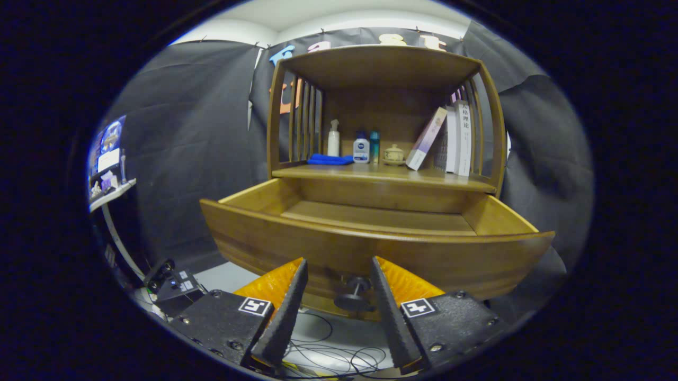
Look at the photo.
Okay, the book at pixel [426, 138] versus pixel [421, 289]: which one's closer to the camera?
Closer: pixel [421, 289]

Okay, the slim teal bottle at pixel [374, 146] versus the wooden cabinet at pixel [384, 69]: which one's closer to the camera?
Closer: the wooden cabinet

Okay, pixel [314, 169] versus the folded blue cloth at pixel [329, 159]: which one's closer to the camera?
Closer: pixel [314, 169]

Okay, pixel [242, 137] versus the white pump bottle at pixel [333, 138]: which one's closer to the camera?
Closer: the white pump bottle at pixel [333, 138]

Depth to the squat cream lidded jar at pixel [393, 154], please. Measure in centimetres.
Looks like 55.2 centimetres.

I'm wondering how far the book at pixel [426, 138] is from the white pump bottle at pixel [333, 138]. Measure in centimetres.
Somewhere around 35.2 centimetres.

